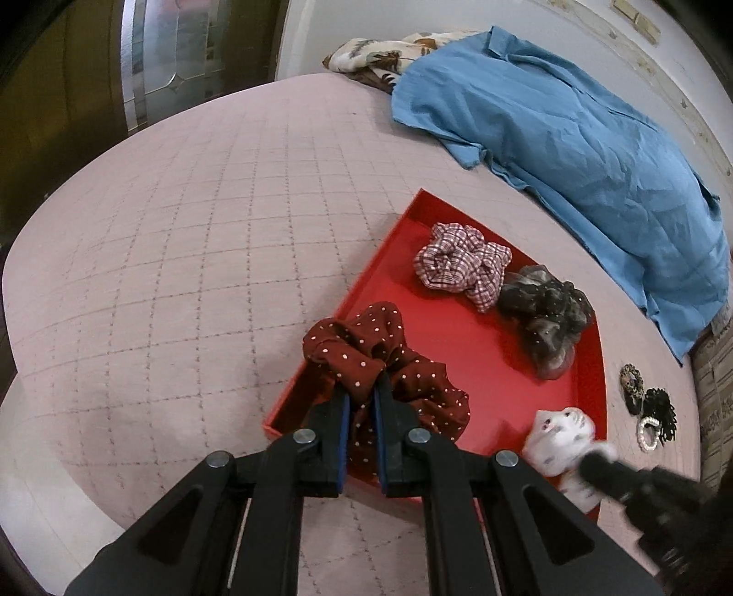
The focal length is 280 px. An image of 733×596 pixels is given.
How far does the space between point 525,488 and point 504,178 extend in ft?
1.712

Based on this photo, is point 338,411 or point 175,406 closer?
point 338,411

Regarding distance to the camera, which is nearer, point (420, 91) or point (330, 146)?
point (330, 146)

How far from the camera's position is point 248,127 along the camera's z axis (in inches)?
12.23

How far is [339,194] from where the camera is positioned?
0.853 feet

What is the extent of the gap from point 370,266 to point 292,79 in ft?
1.993

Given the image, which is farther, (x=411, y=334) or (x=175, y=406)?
(x=411, y=334)

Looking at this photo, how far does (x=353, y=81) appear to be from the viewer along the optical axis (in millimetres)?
509

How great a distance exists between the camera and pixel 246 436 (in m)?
0.125

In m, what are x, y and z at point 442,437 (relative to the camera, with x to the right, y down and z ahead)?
(0.024, 0.039, 0.076)

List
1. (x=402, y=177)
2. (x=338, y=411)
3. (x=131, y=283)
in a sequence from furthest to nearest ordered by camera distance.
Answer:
(x=402, y=177), (x=131, y=283), (x=338, y=411)

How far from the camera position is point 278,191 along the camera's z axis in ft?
0.788

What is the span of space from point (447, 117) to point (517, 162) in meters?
0.155

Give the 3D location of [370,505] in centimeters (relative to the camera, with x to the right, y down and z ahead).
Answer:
(0.3, 10.4, 12.1)

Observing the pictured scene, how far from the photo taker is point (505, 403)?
0.583 feet

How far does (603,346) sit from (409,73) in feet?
1.886

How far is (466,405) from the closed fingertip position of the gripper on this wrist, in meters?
0.060

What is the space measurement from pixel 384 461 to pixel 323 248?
0.171 m

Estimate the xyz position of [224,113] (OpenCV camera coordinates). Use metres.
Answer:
(-0.225, -0.312, 0.332)

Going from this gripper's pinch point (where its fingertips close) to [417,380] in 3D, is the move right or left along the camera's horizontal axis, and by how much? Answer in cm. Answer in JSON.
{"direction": "right", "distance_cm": 2.6}

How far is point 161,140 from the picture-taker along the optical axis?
264 millimetres

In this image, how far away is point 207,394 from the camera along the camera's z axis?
13.1 cm

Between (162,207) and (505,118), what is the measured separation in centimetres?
52.9

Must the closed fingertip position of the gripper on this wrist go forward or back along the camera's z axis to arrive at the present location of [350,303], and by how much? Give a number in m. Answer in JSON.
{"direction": "forward", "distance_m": 0.033}

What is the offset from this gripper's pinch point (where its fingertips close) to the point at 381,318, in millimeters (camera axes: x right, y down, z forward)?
(9, -29, 16)

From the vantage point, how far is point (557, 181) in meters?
0.399

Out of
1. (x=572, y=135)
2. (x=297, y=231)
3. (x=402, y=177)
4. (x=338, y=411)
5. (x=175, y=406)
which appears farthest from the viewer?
(x=572, y=135)
